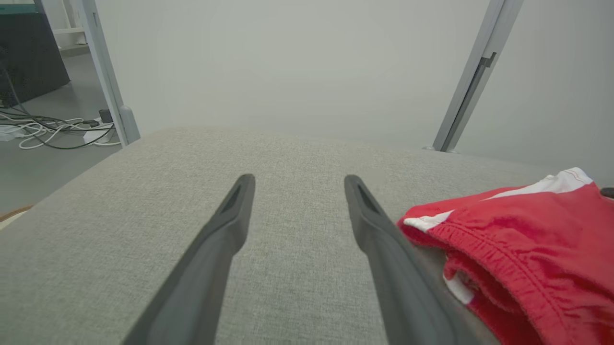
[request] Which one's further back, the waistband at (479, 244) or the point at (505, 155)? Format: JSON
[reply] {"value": "point at (505, 155)"}
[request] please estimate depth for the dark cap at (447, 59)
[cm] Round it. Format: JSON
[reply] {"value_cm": null}
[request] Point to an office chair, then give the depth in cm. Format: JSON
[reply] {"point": null, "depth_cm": null}
